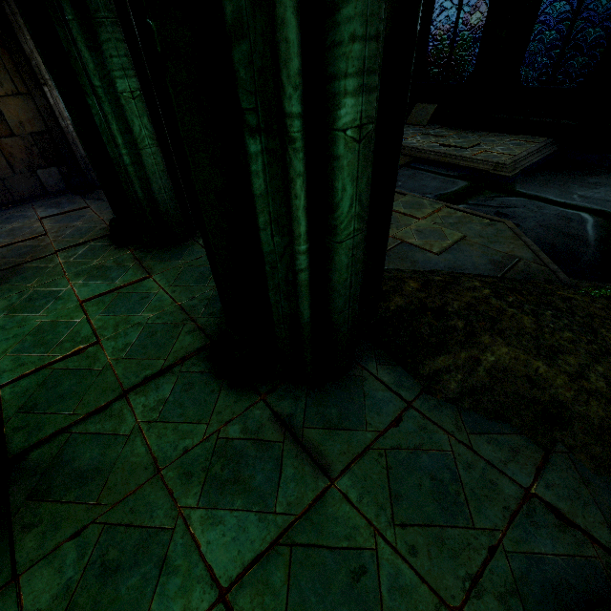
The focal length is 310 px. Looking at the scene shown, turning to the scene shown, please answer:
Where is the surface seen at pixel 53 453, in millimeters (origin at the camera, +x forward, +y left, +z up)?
(2143, 1764, -1041)

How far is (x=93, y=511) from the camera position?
1.86 m

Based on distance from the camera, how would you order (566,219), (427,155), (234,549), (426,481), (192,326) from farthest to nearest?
(427,155), (566,219), (192,326), (426,481), (234,549)

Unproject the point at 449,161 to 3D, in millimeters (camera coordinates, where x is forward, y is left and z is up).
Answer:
(7883, -3707, 3707)

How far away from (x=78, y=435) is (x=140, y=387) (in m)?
0.50

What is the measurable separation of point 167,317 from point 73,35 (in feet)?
9.26

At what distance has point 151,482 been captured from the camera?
77.1 inches

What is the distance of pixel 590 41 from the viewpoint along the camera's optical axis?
15.0m

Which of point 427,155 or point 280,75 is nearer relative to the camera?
point 280,75

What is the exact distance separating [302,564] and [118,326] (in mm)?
2682

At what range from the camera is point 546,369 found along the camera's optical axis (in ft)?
7.47

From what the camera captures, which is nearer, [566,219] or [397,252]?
[397,252]

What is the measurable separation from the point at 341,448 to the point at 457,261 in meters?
3.10

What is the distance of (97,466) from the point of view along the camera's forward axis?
2064mm

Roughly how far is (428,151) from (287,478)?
29.4ft

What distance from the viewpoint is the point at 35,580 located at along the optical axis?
1.61 m

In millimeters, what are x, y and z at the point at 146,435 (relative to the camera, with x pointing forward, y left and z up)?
(2201, 1145, -939)

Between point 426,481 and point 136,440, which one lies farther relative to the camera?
point 136,440

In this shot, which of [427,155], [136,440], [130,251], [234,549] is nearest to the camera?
[234,549]

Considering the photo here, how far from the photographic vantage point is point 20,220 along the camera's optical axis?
535 cm

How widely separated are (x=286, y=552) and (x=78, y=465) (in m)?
1.52

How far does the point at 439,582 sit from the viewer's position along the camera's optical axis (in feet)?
5.07

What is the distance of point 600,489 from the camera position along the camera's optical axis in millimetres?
1797
